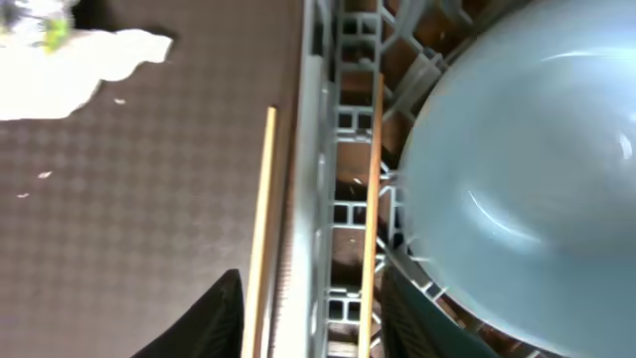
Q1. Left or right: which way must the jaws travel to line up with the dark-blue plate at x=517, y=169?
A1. right

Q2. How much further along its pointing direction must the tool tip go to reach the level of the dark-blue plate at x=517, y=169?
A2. about 13.5 centimetres

